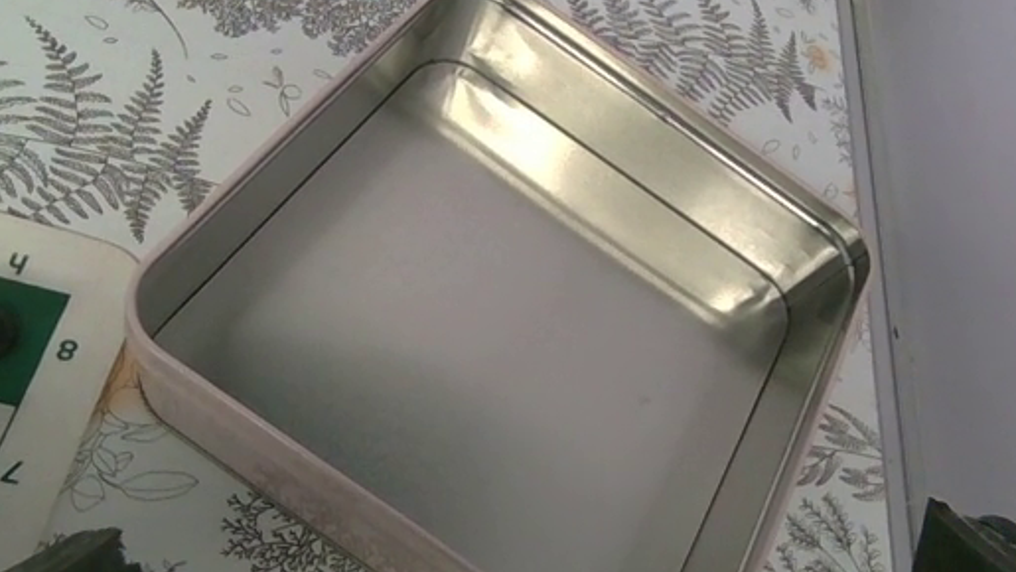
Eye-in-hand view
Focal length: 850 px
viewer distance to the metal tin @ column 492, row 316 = 304 millimetres.
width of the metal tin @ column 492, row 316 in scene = 186 millimetres.
